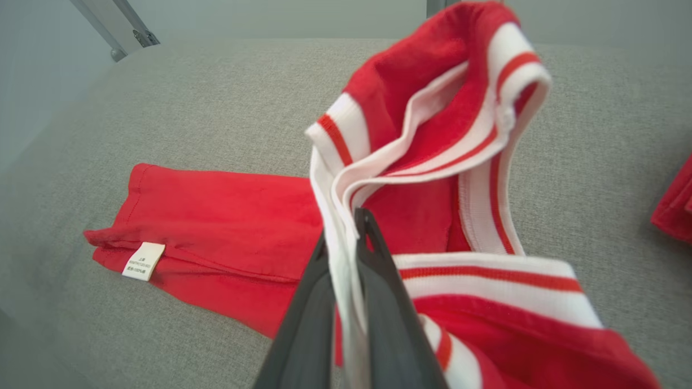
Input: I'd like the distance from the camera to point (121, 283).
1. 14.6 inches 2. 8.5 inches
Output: 2
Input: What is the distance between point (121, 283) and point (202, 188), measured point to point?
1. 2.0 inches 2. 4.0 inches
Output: 2
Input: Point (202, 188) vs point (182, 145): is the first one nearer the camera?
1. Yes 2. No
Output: 1
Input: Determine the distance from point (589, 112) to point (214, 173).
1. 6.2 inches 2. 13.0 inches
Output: 2
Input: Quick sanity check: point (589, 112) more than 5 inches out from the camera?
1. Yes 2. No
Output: 1
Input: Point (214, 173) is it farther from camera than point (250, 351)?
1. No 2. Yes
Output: 2
